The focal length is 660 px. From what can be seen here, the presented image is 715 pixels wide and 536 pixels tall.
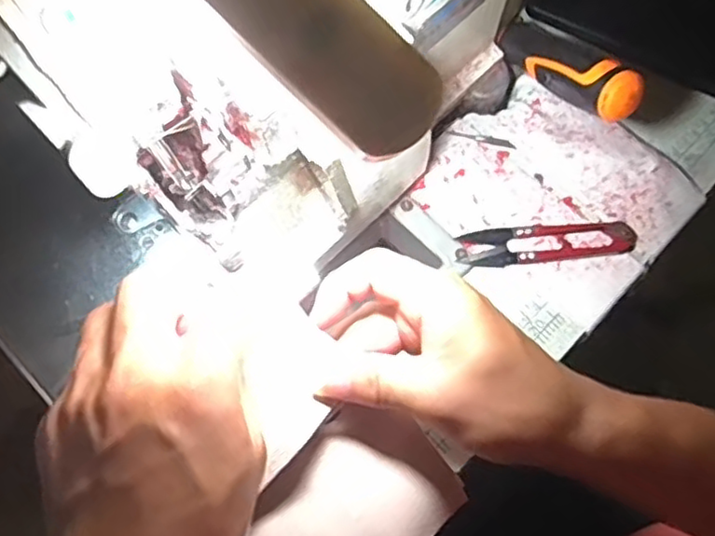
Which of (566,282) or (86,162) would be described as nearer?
(86,162)

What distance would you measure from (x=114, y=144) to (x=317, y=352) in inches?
4.48

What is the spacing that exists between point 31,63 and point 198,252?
111 millimetres

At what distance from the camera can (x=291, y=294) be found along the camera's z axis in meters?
0.276

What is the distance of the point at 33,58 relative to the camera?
0.186 metres

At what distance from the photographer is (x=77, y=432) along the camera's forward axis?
0.213 metres

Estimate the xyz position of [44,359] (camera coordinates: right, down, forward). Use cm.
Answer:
(-12.8, 3.7, 27.1)

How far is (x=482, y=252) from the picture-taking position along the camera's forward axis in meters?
0.395

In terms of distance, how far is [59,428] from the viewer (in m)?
0.216

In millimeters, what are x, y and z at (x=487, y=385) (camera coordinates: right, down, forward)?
(48, 44, 247)

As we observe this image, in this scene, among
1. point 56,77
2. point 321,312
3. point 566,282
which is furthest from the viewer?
point 566,282

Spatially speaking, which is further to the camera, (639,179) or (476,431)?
(639,179)

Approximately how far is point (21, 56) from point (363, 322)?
0.524ft

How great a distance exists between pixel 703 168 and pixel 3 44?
0.395 metres

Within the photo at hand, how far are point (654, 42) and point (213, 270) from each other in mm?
338

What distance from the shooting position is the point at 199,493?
20.7 cm

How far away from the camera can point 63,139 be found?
0.679ft

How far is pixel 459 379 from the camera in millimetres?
247

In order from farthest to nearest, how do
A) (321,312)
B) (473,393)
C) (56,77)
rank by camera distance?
(321,312) → (473,393) → (56,77)

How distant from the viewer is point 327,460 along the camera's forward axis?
0.929ft

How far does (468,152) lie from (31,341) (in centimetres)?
26.6

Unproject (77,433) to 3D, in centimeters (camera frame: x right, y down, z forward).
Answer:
(-9.0, 5.3, 21.3)

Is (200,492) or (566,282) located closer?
(200,492)
